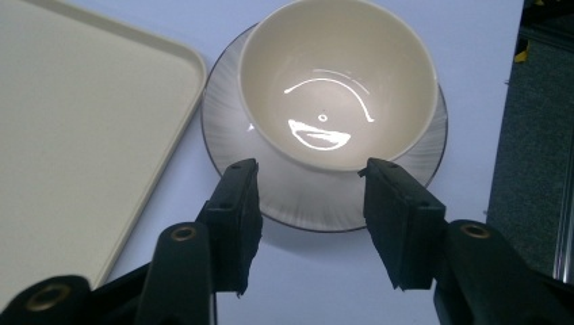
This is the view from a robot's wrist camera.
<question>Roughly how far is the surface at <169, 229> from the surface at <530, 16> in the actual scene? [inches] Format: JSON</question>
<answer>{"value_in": 54.1}</answer>
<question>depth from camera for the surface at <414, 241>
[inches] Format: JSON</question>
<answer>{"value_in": 2.8}</answer>
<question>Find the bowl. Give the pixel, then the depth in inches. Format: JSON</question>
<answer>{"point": [337, 81], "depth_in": 9.3}</answer>
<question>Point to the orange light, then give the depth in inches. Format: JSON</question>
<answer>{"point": null, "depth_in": null}</answer>
